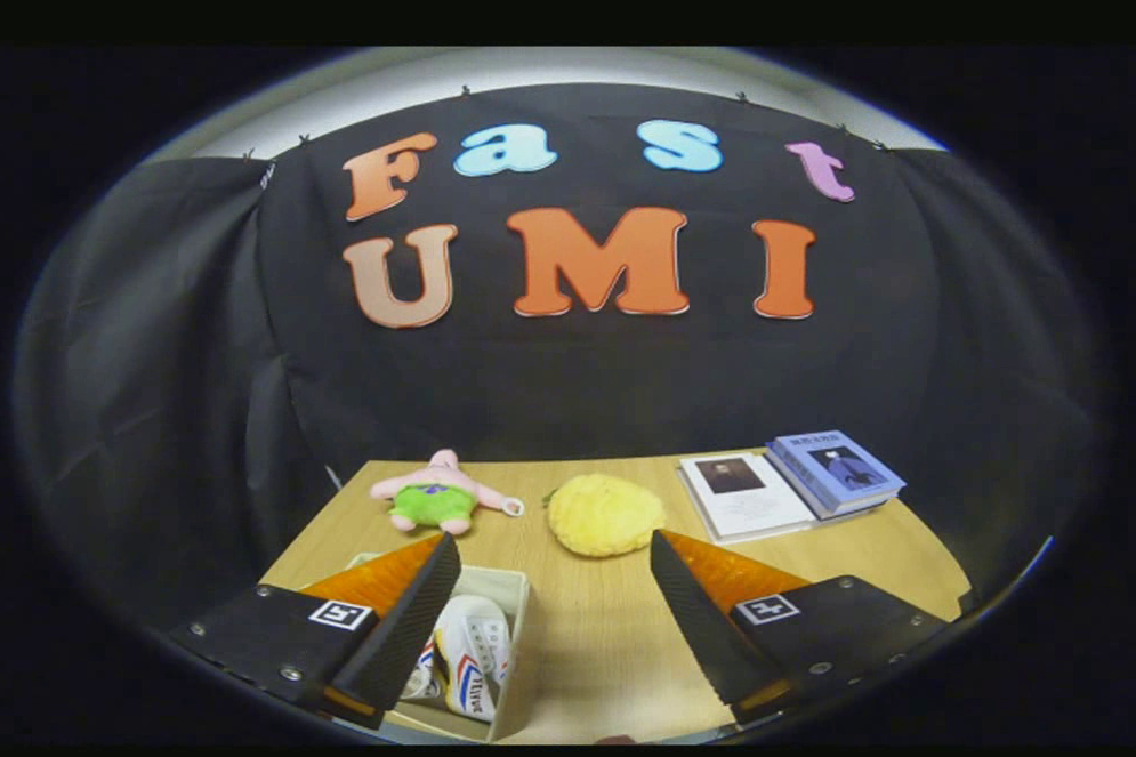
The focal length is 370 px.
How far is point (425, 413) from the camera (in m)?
0.90
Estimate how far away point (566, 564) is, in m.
0.51
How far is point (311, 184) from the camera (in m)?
0.60
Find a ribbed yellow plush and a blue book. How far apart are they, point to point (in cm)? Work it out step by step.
Ribbed yellow plush: at (606, 514), depth ≈ 49.3 cm
Blue book: at (845, 483), depth ≈ 51.7 cm
Difference in the image plane ≈ 45.0 cm
Depth difference = 51.7 - 49.3 = 2.4 cm
Straight-line distance = √(difference in the image plane² + depth difference²) = √(45.0² + 2.4²) = 45.1 cm
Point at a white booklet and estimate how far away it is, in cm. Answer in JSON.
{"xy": [749, 502], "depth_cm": 58.2}
